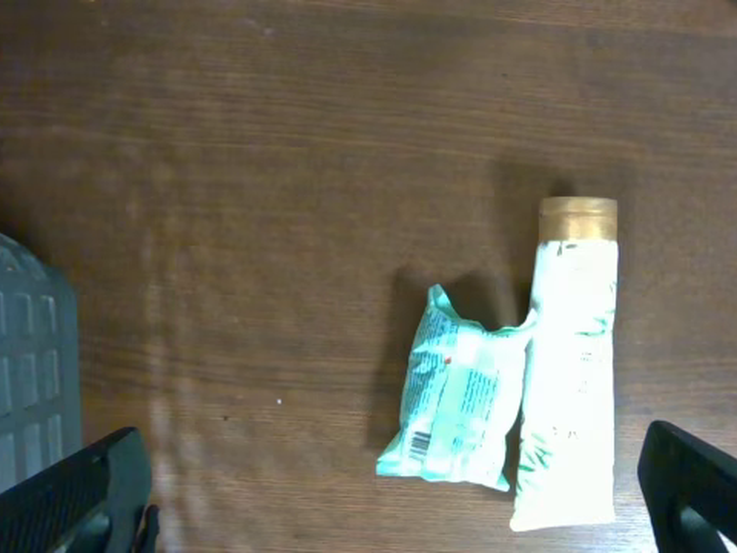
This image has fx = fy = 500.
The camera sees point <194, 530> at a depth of 13.1 inches.
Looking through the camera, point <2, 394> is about 9.7 inches away.
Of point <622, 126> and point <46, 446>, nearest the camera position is point <46, 446>.
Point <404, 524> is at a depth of 13.0 inches.
